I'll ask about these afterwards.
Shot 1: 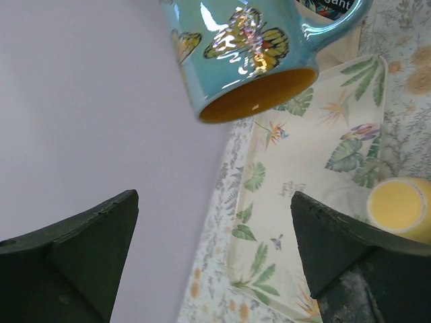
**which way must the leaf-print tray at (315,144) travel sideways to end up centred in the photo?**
left

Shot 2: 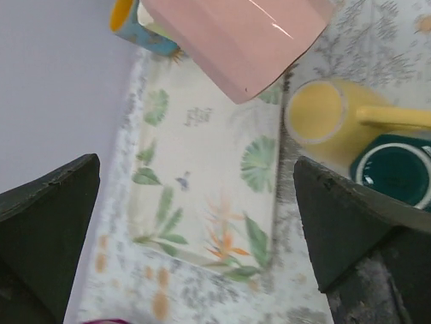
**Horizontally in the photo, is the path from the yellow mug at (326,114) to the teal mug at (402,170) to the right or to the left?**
right

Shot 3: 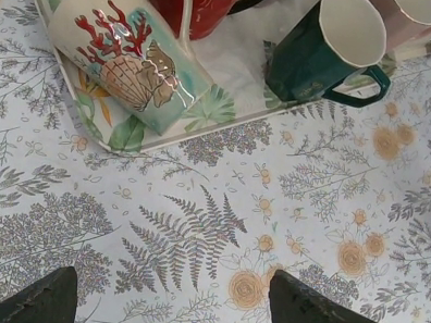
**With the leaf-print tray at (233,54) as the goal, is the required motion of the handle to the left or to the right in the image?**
left

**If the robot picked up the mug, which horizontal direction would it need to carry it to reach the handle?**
right

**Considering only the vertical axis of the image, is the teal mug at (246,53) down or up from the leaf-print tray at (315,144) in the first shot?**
up

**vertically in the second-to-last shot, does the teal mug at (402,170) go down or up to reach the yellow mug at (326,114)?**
up

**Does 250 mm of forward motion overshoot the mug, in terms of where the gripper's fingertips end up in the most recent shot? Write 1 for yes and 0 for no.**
0

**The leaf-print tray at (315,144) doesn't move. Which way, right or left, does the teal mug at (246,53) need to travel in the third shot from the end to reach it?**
right

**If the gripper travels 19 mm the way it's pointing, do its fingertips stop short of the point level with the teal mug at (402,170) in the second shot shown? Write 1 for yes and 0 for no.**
1

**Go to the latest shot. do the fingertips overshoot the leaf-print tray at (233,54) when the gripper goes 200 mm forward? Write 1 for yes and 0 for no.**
0

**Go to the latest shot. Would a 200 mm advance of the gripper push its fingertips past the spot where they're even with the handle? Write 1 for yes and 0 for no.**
0

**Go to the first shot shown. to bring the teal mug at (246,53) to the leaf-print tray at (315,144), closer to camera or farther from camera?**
farther

